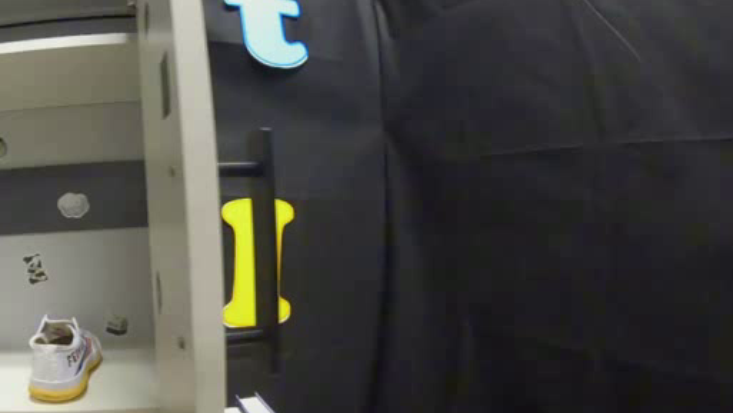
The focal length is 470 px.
Where along the depth axis is the point at (x=76, y=207), counting from the camera, in cm? Roughly is fine.
It's about 61 centimeters away.

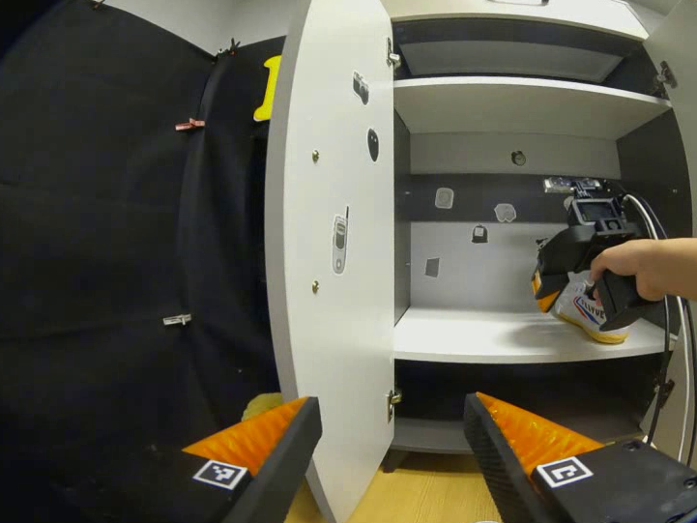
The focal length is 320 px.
Where along the depth axis is the point at (x=556, y=219), counting from the camera, in cm? Roughly is fine.
It's about 54 centimeters away.

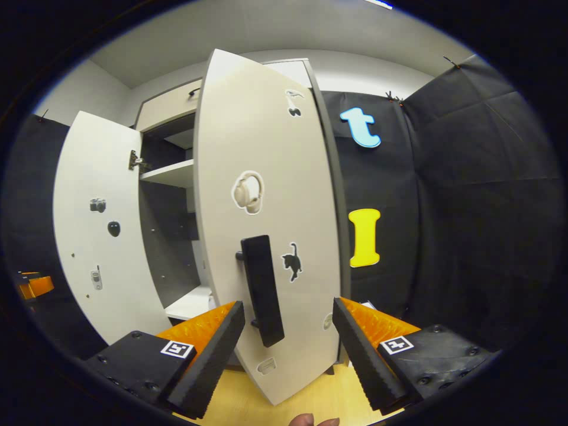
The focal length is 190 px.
Where along the depth axis is the point at (x=156, y=133), counting from the camera, in cm? Roughly is fine.
It's about 44 centimeters away.

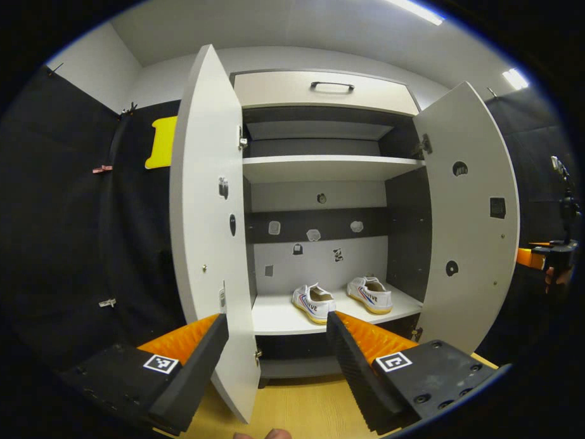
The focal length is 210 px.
Where along the depth axis is the point at (x=298, y=124), counting from the camera, in cm? Roughly is fine.
It's about 55 centimeters away.

